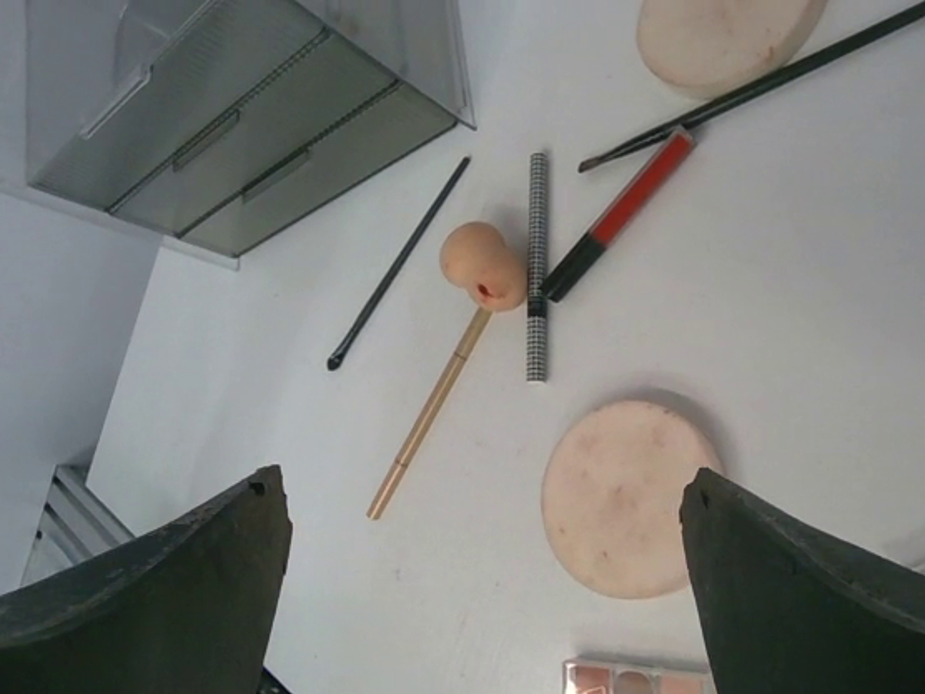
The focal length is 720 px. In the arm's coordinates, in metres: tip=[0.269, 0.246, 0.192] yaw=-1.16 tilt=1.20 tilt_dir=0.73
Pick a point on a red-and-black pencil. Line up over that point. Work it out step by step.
Red-and-black pencil: at (661, 167)
Spot straight below the gripper: (772, 510)
Gap right in the picture ≈ -0.039 m
Gap up in the picture ≈ 0.164 m
Picture right, in the arm's axes = (cos(yaw), sin(yaw)) = (cos(-1.16), sin(-1.16)) = (0.399, -0.917)
Picture up, in the arm's axes = (-sin(yaw), cos(yaw)) = (0.917, 0.399)
Move = gap right × picture right + gap up × picture up = -0.039 × (0.399, -0.917) + 0.164 × (0.917, 0.399) = (0.135, 0.101) m
New position = tip + move = (0.269, 0.246) + (0.135, 0.101) = (0.404, 0.347) m
Distance to move = √(0.135² + 0.101²) = 0.169 m
Lined up before moving (within 0.02 m)? 0.169 ≥ 0.02, so no
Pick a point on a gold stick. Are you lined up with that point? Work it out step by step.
Gold stick: at (484, 315)
Spot straight below the gripper: (772, 510)
Gap right in the picture ≈ -0.150 m
Gap up in the picture ≈ 0.112 m
Picture right, in the arm's axes = (cos(yaw), sin(yaw)) = (cos(-1.16), sin(-1.16)) = (0.399, -0.917)
Picture up, in the arm's axes = (-sin(yaw), cos(yaw)) = (0.917, 0.399)
Move = gap right × picture right + gap up × picture up = -0.150 × (0.399, -0.917) + 0.112 × (0.917, 0.399) = (0.043, 0.182) m
New position = tip + move = (0.269, 0.246) + (0.043, 0.182) = (0.312, 0.428) m
Distance to move = √(0.043² + 0.182²) = 0.187 m
Lined up (within 0.02 m)? 0.187 ≥ 0.02, so no
